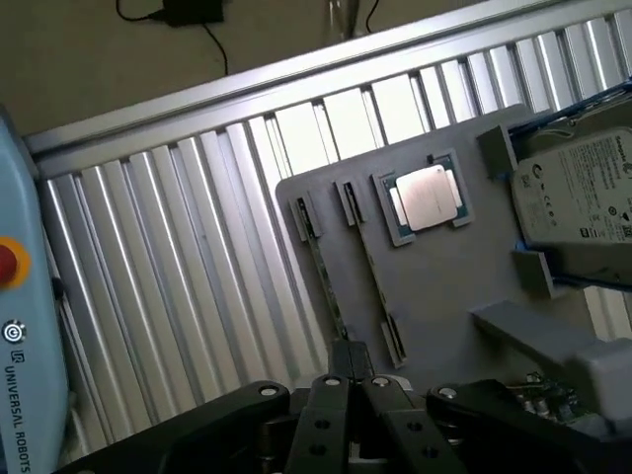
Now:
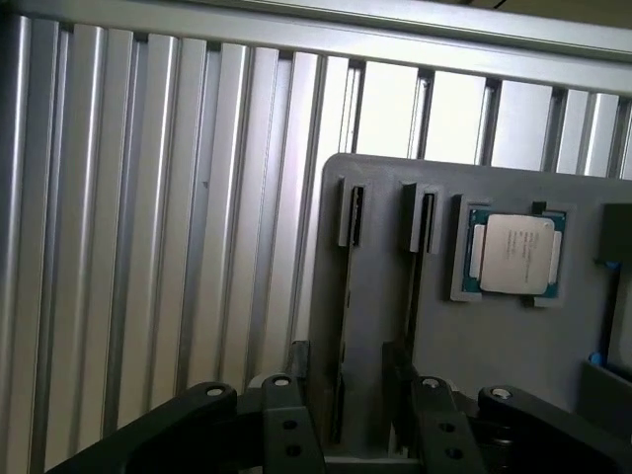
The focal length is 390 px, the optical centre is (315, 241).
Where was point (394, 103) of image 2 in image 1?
[304, 131]
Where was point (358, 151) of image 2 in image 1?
[294, 173]
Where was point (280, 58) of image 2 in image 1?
[218, 135]
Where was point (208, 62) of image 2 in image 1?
[174, 158]
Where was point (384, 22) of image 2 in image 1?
[272, 82]
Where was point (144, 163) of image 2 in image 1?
[159, 240]
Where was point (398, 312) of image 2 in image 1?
[366, 269]
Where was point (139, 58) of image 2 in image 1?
[129, 174]
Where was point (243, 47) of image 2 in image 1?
[191, 139]
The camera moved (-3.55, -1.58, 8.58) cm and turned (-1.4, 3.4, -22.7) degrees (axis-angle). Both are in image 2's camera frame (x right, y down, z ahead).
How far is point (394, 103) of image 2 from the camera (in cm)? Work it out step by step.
Match in image 1: (304, 131)
Lens distortion: small
Corrected for the turn = (304, 131) rotated by (1.4, -3.4, 22.7) degrees = (327, 121)
Disparity in x = 327 - 394 = -67 px
Pixels from centre = 327 - 315 = 12 px
Depth = (focal length × move right - pixels from centre × move ahead) / disparity = (390 × (-3.55) - 12 × 8.58) / (-67) = (-1384.5 - 102.96) / (-67) = -1487.46 / (-67) = 22.2 cm
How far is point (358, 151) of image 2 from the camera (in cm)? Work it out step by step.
Match in image 1: (294, 173)
Lens distortion: small
Corrected for the turn = (294, 173) rotated by (1.4, -3.4, 22.7) degrees = (301, 156)
Disparity in x = 301 - 358 = -57 px
Pixels from centre = 301 - 315 = -14 px
Depth = (focal length × move right - pixels from centre × move ahead) / disparity = (390 × (-3.55) - (-14) × 8.58) / (-57) = (-1384.5 - (-120.12)) / (-57) = -1264.38 / (-57) = 22.2 cm
